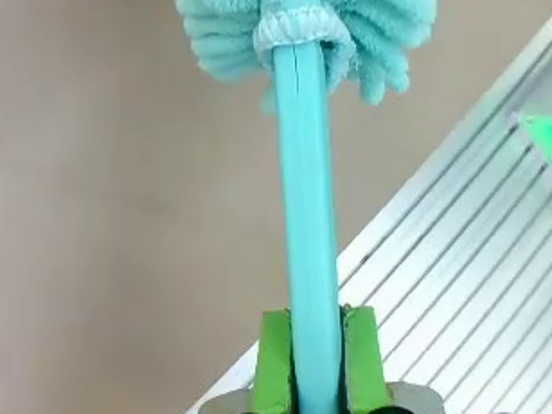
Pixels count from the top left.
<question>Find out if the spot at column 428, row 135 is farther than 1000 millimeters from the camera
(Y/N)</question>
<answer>N</answer>
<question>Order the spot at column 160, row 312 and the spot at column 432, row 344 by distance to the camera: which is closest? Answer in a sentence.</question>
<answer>In the depth comparison of the spot at column 160, row 312 and the spot at column 432, row 344, the closer one is the spot at column 160, row 312.</answer>
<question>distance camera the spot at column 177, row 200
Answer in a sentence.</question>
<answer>The depth at the spot at column 177, row 200 is 438 millimeters.</answer>
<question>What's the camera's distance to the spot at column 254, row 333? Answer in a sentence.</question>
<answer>The distance between the lens and the spot at column 254, row 333 is 458 millimeters.</answer>
